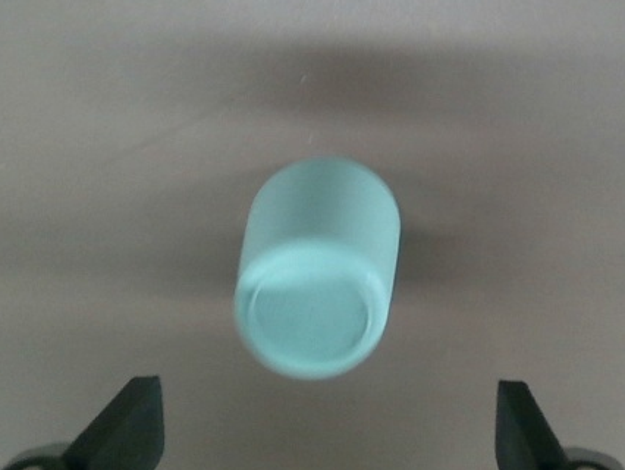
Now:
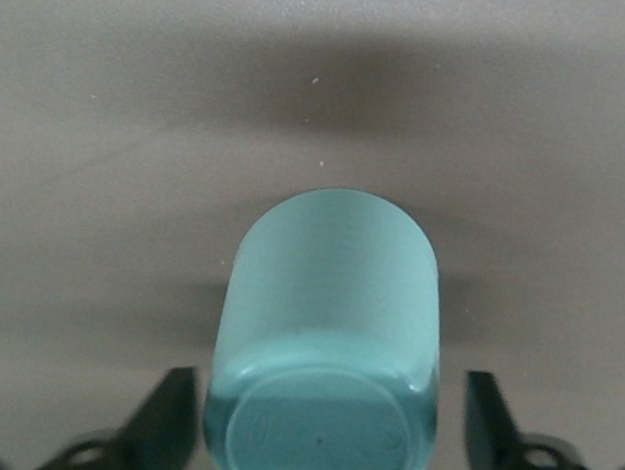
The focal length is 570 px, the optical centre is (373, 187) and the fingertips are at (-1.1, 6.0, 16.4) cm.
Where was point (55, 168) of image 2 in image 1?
[113, 150]
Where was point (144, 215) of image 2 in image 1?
[180, 182]
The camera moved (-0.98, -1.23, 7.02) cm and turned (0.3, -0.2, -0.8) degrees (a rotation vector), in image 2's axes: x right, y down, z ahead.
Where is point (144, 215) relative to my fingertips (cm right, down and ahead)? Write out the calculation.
In image 1: (180, 182)
Lens distortion: small
Corrected for the turn = (180, 182) rotated by (-0.3, 0.2, 0.8) degrees = (182, 182)
Shift in x = 182 - 144 = 38 px
Pixels from centre = 182 - 373 = -191 px
Depth = (focal length * move right - pixels from centre * move ahead) / shift = (570 * (-0.98) - (-191) * 7.02) / 38 = (-558.6 - (-1340.82)) / 38 = 782.22 / 38 = 20.6 cm
Right of the camera = (x - centre x) * depth / focal length = (144 - 373) * 20.6 / 570 = -8.3 cm
Down from the camera = (y - centre y) * depth / focal length = (215 - 187) * 20.6 / 570 = 1.0 cm
Offset = (right, down, depth) - fingertips = (-8.3, 1.0, 20.6) - (-1.1, 6.0, 16.4) = (-7.2, -5.0, 4.2) cm
Would the fingertips close on that exact spot? no
